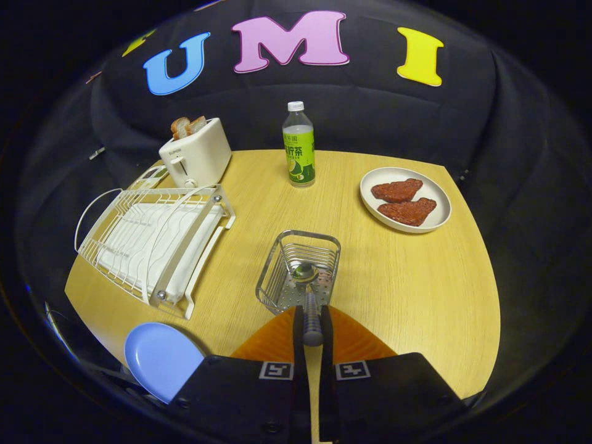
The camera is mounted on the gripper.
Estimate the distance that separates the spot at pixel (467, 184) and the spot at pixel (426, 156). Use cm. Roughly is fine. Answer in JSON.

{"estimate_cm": 26}

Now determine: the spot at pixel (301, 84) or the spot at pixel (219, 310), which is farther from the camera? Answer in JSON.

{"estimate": "spot at pixel (301, 84)"}

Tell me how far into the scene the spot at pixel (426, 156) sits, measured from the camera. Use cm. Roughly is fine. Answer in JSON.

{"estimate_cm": 60}

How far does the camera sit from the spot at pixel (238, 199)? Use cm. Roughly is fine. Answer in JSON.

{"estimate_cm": 44}

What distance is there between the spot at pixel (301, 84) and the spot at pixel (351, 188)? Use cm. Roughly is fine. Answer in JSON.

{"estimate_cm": 41}

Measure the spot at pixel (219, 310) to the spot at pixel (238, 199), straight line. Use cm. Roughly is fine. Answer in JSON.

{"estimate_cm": 27}

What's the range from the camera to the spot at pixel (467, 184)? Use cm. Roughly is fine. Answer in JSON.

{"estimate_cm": 62}

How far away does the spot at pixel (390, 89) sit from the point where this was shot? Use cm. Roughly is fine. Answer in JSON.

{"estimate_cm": 43}

